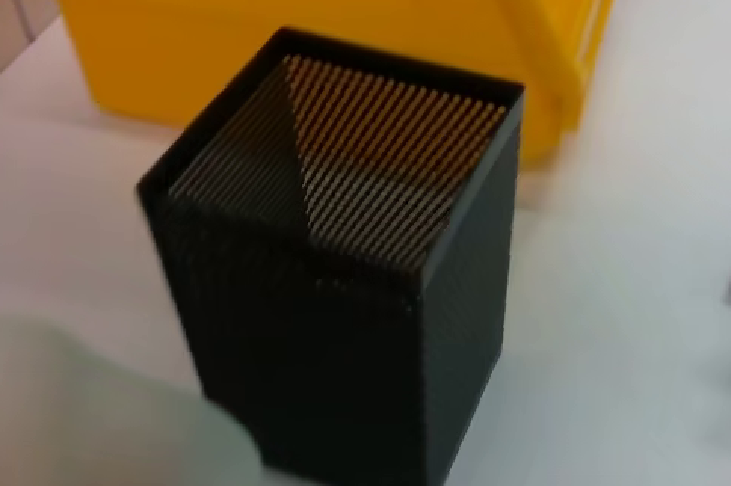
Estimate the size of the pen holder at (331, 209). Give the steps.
Actual size ≈ 12.7 cm
Edges: (273, 465), (371, 52)
Size in the image = √((371 − 273)² + (465 − 52)²) = 424 px
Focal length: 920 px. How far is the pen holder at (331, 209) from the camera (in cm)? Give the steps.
Distance = focal length × actual size ÷ size in the image = 920 × 12.7 ÷ 424 = 27.6 cm
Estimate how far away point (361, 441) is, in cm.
25.6
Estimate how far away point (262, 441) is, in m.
0.28
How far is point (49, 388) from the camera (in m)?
0.25
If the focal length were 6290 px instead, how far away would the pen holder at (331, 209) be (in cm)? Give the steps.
Distance = focal length × actual size ÷ size in the image = 6290 × 12.7 ÷ 424 = 188.4 cm
